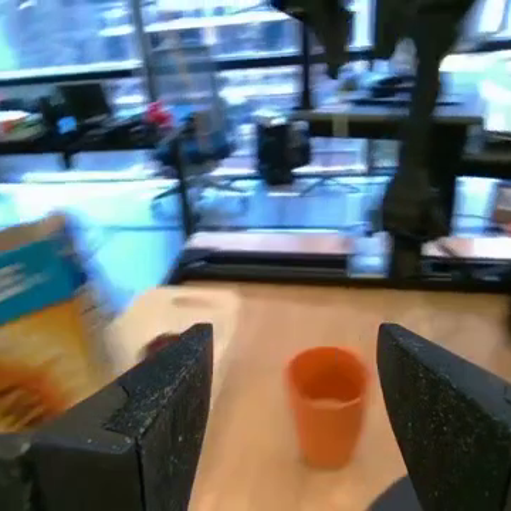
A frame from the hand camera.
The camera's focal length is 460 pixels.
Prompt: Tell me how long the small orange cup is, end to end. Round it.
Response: 11 cm.

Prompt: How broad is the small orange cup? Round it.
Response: 6 cm.

